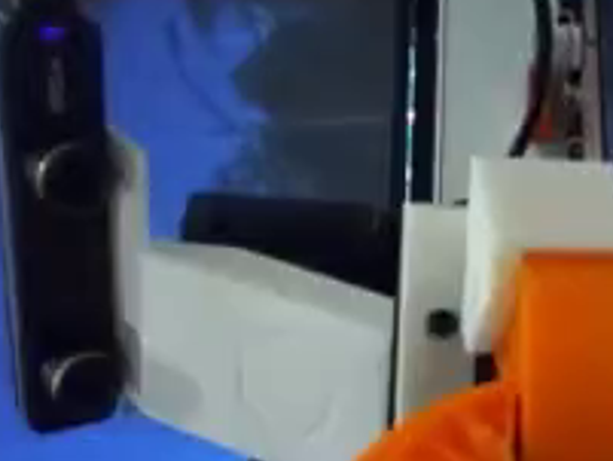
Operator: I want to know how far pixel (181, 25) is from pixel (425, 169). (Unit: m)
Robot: About 0.715 m
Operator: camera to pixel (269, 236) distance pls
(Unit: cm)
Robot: About 34.7 cm
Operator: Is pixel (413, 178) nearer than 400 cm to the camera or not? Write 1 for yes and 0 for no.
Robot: 1
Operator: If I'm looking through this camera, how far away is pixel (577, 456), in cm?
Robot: About 14.3 cm
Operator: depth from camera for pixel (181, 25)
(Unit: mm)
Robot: About 2779 mm
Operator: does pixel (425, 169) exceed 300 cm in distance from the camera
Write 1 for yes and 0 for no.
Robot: 0
